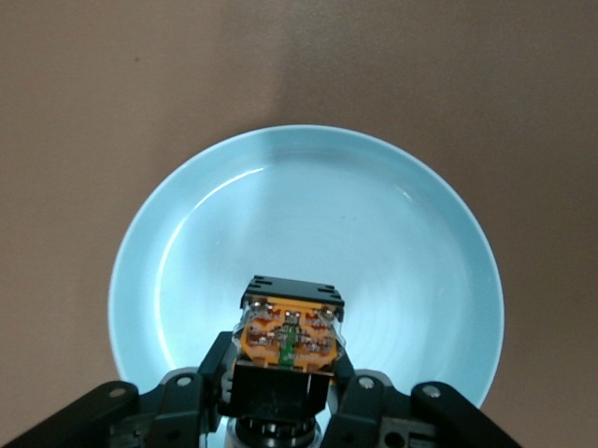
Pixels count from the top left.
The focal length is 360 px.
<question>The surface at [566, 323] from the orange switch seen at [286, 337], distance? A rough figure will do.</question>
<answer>0.16 meters</answer>
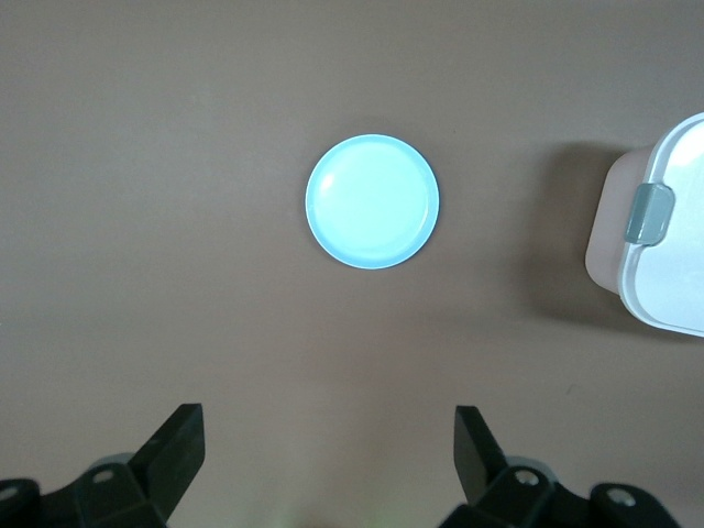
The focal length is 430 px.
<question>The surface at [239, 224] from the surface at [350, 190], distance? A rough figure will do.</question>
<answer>0.17 meters</answer>
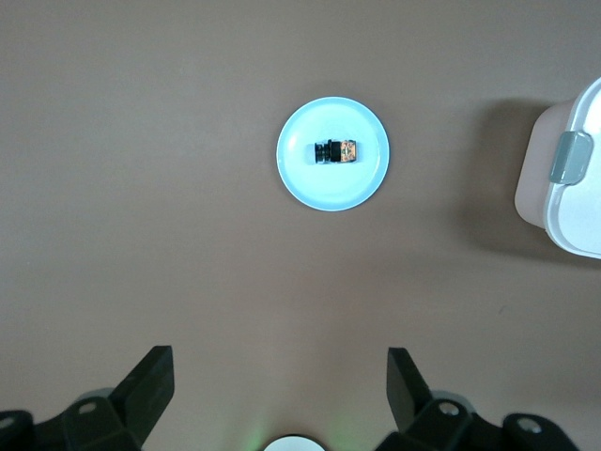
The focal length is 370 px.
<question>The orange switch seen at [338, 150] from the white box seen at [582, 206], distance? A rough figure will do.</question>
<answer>0.34 meters</answer>
